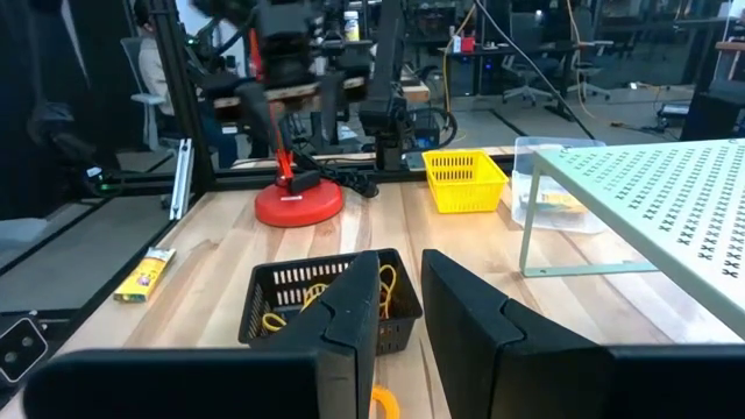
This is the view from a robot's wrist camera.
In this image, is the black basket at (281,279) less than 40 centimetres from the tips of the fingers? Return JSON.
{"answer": true}
